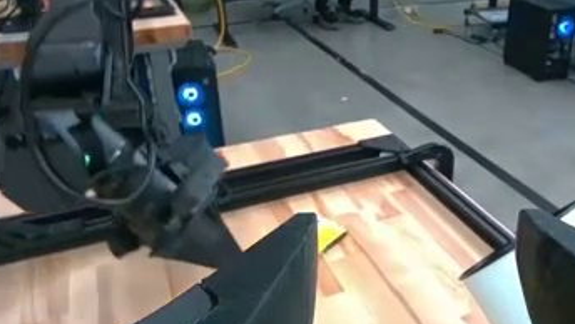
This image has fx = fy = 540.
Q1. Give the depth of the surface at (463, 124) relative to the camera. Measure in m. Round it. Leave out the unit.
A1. 2.9

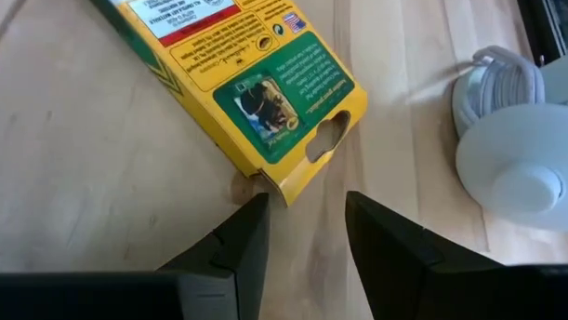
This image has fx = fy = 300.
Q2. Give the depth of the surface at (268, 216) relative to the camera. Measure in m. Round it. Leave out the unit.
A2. 0.1

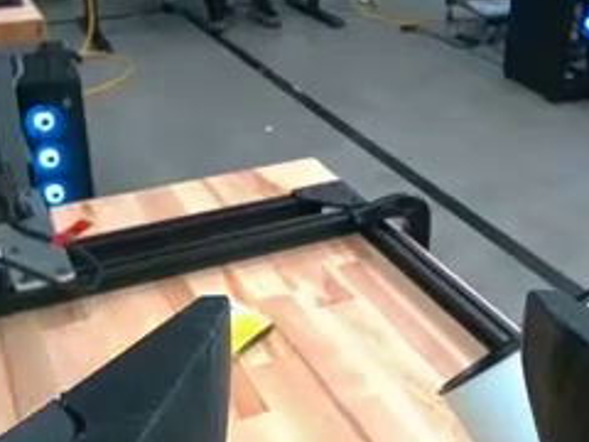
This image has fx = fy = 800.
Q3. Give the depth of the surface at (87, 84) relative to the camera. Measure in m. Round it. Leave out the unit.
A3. 3.8

